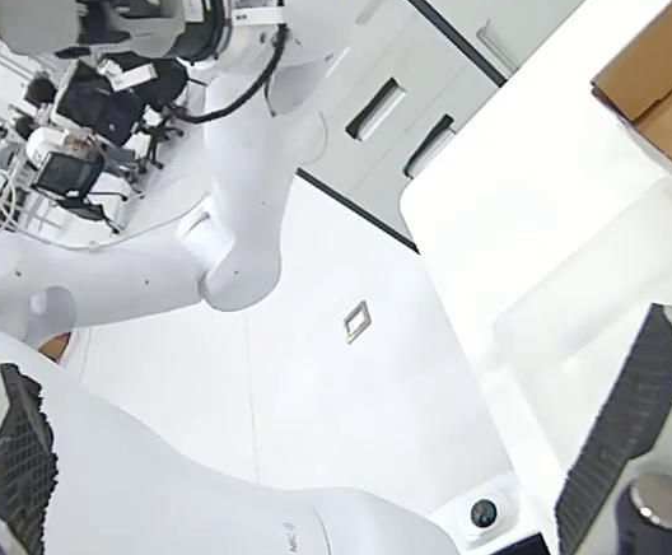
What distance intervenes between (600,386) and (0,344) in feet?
1.65

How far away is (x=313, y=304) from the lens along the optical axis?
8.401 ft

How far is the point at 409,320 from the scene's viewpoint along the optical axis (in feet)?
6.60

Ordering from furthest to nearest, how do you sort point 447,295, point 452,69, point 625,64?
point 452,69 → point 447,295 → point 625,64

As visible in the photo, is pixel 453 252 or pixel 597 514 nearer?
pixel 597 514

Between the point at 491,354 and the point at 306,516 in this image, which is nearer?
the point at 306,516

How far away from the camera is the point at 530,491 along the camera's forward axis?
0.56 meters

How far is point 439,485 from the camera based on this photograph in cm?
159.3

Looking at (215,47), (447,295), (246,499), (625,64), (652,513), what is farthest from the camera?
(447,295)

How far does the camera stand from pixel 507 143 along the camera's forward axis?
2.723 ft

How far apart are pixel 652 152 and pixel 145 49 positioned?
0.45m

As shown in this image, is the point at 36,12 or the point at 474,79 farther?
the point at 474,79

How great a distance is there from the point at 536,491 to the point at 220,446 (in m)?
2.29

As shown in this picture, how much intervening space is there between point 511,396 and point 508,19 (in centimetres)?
67.4

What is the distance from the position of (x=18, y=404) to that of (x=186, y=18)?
13.66 inches

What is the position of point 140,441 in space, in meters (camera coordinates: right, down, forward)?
(-0.168, 0.135, 0.498)

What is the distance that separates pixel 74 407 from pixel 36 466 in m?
0.40

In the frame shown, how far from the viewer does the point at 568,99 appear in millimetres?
763

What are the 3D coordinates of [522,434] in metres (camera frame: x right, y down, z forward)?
(0.179, 0.157, 0.598)

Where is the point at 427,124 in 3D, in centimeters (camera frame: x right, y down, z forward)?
(14.4, -26.6, 107.9)

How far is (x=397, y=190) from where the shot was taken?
3.757 feet

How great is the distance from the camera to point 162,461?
0.49m

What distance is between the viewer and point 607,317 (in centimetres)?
57.7
